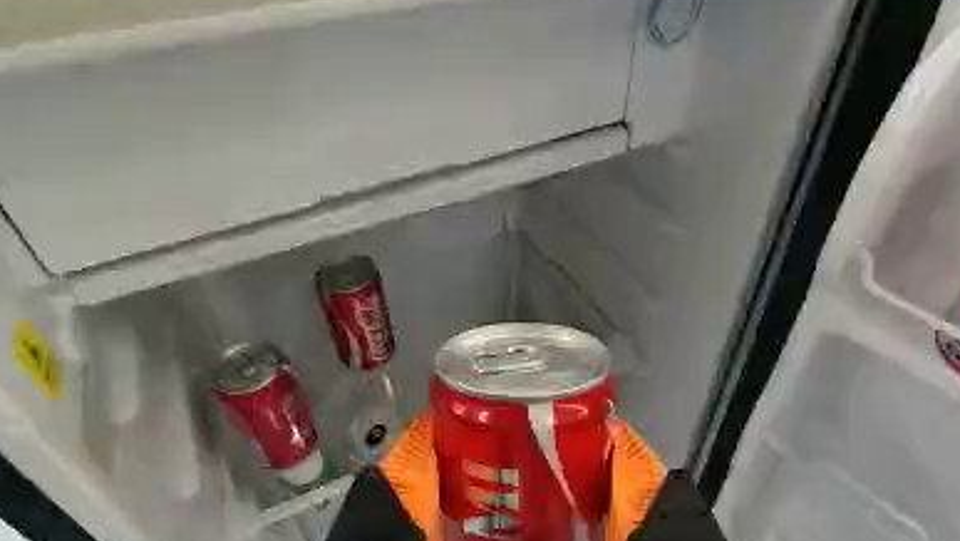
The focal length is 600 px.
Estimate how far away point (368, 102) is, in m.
0.264
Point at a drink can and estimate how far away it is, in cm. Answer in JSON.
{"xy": [256, 393], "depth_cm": 43.7}
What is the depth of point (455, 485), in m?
0.179
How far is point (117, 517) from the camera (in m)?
0.290
